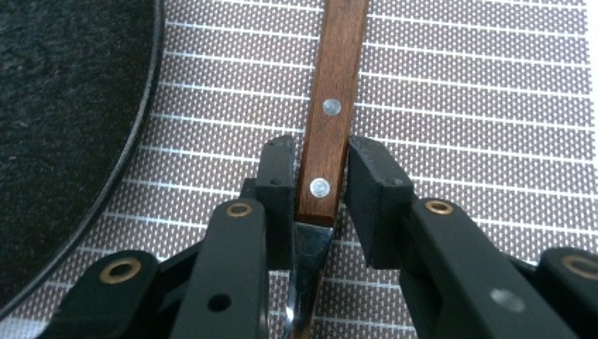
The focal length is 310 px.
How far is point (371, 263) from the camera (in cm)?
8.3
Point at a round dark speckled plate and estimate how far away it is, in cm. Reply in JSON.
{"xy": [82, 45], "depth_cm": 10.4}
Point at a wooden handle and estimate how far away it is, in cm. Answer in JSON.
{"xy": [343, 27], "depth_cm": 9.7}
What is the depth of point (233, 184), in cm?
11.1
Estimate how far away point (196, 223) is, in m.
0.108
